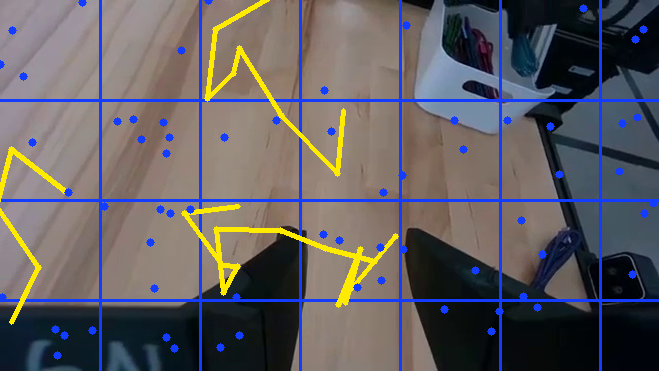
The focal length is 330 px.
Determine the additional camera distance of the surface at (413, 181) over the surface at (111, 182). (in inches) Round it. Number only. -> 3
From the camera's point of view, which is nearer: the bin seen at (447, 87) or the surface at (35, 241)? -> surface at (35, 241)
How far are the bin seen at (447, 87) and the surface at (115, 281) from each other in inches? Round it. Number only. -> 15
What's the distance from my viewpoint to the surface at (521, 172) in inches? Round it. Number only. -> 16
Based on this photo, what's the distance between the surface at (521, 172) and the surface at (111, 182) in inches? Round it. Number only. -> 17
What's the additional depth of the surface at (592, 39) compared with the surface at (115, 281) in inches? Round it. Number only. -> 13
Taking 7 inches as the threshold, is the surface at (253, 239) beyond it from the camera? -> Yes.
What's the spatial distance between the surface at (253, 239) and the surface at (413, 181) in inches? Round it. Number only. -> 7
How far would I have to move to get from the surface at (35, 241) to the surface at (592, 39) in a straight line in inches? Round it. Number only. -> 32
